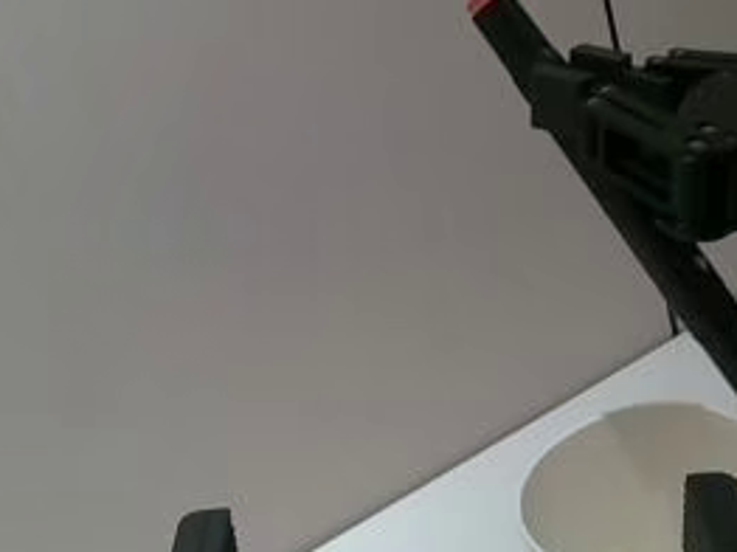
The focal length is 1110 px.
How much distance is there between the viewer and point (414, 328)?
55.2 cm

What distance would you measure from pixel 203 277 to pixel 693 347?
27.8 centimetres

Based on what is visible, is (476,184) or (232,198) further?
(476,184)

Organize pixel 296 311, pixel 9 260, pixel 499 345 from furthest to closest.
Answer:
pixel 499 345
pixel 296 311
pixel 9 260

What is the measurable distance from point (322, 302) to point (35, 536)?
159mm

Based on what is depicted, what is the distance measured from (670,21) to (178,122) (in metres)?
0.27

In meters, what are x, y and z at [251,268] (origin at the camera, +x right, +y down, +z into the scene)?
(-0.052, -0.004, 0.504)

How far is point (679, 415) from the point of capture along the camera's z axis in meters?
0.39

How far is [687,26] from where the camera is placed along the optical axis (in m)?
0.57

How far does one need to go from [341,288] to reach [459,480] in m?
0.12

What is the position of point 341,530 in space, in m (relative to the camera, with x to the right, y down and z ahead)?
(-0.013, 0.124, 0.563)

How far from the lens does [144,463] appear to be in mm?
507

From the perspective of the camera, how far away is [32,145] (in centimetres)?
44.4

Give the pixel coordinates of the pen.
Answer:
(614, 204)

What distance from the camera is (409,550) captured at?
21.00 inches

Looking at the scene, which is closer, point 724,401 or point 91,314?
point 91,314

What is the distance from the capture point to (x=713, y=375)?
1.916 feet

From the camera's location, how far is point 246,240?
49.9 cm
